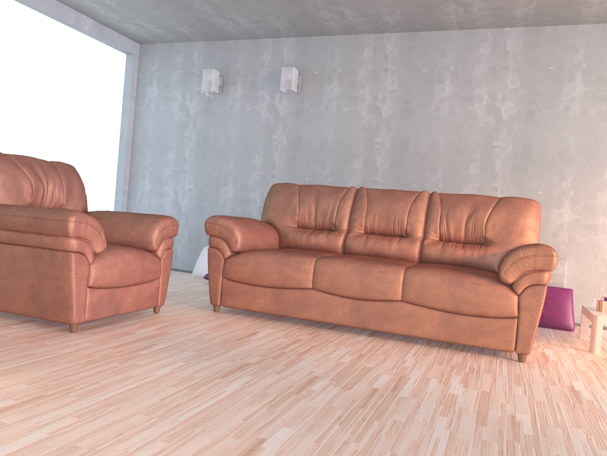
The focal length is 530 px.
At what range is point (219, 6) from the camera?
4.62 metres

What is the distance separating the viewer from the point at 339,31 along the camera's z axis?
4975 millimetres

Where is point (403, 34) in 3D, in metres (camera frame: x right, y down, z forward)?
(0.93, -1.79, 4.85)

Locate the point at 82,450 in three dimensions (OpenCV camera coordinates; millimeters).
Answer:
(-603, 606, 1431)

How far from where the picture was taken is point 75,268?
2.62 m

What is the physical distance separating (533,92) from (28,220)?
13.0 feet

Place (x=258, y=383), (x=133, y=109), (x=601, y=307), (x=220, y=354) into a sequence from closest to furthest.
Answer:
(x=258, y=383) → (x=220, y=354) → (x=601, y=307) → (x=133, y=109)

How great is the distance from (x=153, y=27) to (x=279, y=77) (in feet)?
4.47

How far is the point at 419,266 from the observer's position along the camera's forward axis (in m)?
3.16

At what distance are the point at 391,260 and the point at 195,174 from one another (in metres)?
2.91

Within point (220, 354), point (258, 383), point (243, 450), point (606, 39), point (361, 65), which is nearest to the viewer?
point (243, 450)

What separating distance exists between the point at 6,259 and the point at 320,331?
1.78 metres

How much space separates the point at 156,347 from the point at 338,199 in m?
1.94

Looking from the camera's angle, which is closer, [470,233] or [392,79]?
[470,233]

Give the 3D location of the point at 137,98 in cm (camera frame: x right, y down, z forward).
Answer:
(-186, -145, 590)

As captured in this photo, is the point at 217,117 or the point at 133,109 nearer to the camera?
the point at 217,117

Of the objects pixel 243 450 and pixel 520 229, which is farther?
pixel 520 229

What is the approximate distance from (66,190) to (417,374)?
2.41m

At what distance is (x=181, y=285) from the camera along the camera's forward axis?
4661 millimetres

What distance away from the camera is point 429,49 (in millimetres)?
4770

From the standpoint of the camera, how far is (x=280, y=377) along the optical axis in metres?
2.23

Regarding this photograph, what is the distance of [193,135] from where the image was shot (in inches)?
222

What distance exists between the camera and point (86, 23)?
203 inches
